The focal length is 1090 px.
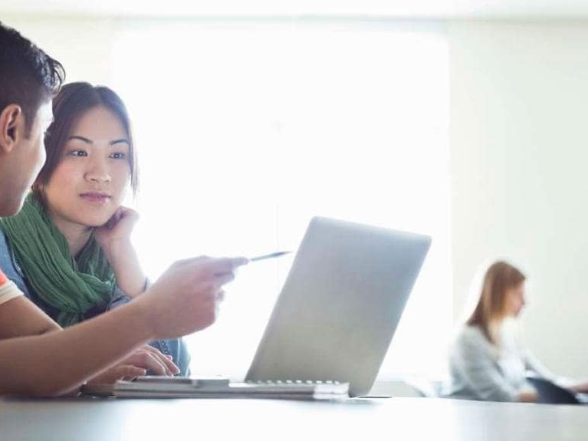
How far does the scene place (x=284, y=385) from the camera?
1.47 meters

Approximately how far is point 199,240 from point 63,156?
383cm

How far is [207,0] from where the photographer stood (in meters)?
6.21

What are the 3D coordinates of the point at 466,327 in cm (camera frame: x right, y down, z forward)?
(74, 46, 472)

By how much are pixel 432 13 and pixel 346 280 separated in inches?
200

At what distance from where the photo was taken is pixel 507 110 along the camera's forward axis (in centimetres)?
666

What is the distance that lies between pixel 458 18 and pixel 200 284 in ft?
18.1

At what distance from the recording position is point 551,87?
264 inches

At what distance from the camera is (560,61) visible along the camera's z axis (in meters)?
6.71

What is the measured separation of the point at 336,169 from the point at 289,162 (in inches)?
11.0

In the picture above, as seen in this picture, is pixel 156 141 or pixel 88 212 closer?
pixel 88 212

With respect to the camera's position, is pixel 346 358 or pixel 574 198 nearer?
pixel 346 358

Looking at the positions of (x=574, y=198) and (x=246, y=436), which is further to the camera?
(x=574, y=198)

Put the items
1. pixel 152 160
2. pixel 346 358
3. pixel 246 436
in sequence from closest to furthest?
pixel 246 436
pixel 346 358
pixel 152 160

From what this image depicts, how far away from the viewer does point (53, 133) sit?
2.44 meters

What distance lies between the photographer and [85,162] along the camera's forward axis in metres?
2.45

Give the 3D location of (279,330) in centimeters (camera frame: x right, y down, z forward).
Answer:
(-2, 16, 160)

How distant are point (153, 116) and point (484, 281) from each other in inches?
95.1

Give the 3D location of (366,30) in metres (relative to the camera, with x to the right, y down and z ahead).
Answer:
(0.44, -1.14, 6.56)

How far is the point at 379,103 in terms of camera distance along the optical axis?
6.48 m

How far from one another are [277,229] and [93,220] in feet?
13.1

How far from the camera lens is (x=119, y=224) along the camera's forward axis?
2563mm

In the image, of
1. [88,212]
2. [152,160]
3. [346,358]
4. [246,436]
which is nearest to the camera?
[246,436]
